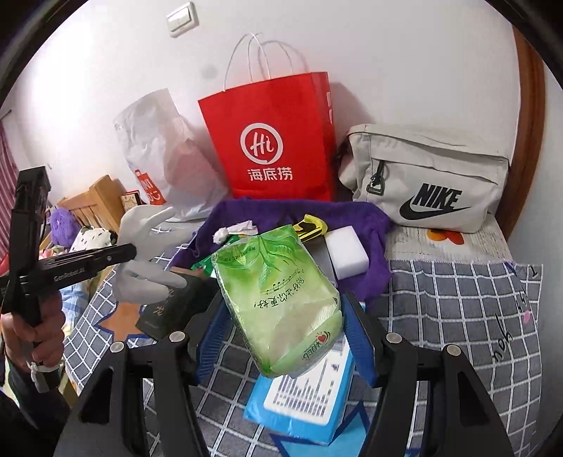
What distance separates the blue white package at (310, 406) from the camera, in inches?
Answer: 6.0
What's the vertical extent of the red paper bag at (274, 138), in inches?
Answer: 10.2
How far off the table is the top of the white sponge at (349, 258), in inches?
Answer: 1.5
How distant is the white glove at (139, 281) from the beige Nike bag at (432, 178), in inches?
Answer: 17.3
